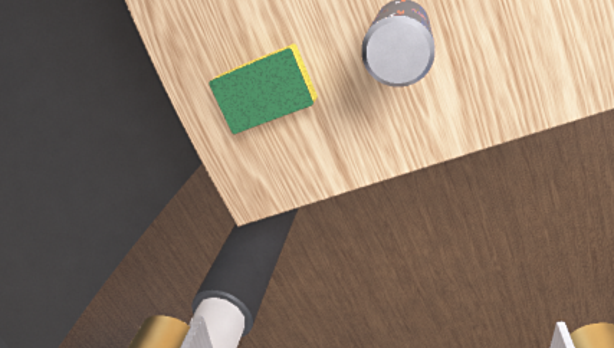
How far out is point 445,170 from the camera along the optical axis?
1378mm

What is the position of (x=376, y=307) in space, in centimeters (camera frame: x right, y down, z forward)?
(23.5, 47.2, 165.9)

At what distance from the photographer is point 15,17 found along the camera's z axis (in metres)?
0.61

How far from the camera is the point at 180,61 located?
0.51 metres

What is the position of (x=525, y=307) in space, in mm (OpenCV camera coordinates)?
(761, 479, 1544)

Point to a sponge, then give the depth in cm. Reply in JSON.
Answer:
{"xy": [263, 89], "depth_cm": 47.7}

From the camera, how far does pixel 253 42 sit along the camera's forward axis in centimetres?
48.6

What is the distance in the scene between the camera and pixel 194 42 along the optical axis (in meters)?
0.50

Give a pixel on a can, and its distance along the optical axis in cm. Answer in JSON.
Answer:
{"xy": [399, 45], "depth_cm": 32.7}

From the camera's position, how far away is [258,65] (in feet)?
1.53

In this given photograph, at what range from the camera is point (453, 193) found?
1.41 meters

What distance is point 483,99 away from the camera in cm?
46.2
